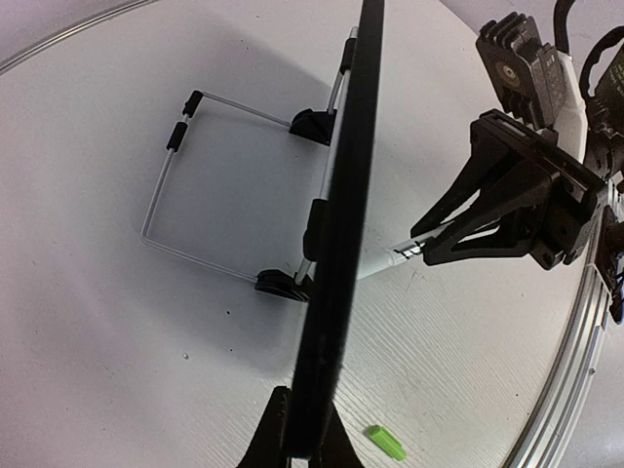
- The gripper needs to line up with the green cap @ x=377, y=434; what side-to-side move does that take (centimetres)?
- Estimate: 6.1 centimetres to the right.
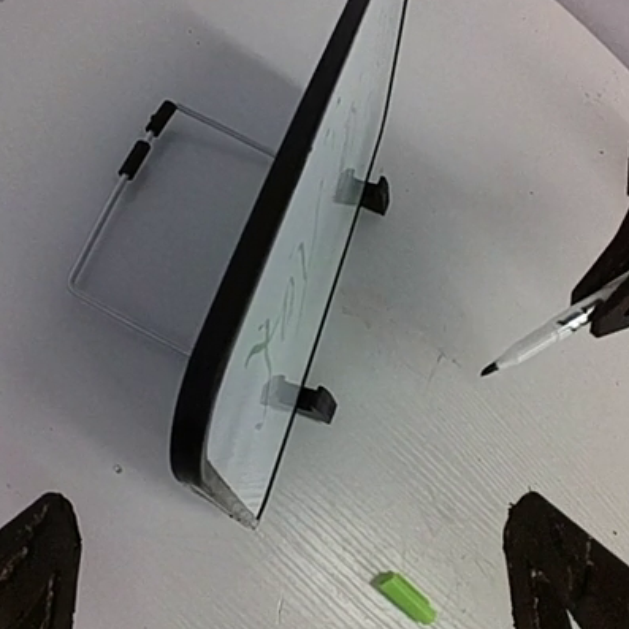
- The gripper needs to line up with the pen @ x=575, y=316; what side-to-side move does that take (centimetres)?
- Estimate: 11.6 centimetres to the right.
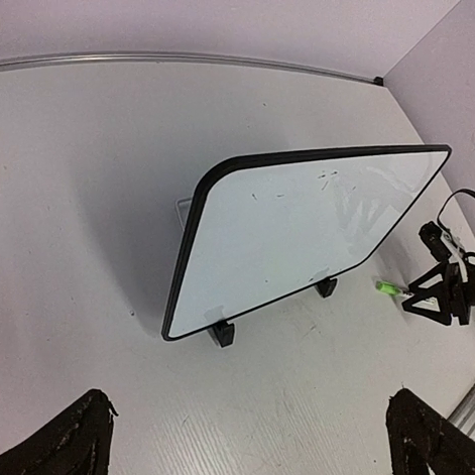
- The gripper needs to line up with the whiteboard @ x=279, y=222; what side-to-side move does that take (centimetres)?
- Estimate: 1.8 centimetres to the right.
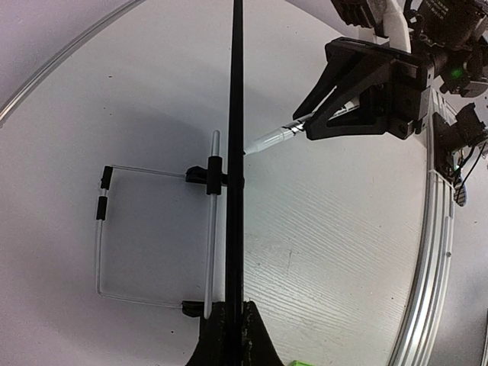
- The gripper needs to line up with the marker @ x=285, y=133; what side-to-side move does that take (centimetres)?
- Estimate: 3.1 centimetres to the right.
